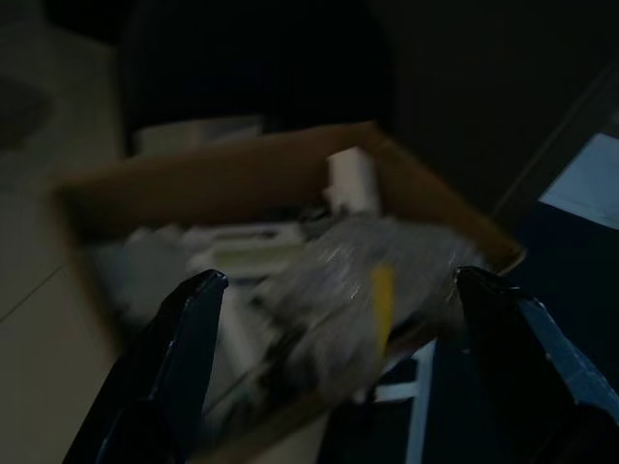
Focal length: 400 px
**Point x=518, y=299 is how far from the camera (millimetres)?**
82 mm

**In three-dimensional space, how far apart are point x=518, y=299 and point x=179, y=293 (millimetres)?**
74 mm

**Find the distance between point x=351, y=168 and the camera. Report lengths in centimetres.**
57.5 cm

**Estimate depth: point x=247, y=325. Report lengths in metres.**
0.382 m

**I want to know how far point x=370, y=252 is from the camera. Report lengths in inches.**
13.8 in

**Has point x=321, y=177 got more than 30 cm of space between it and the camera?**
yes

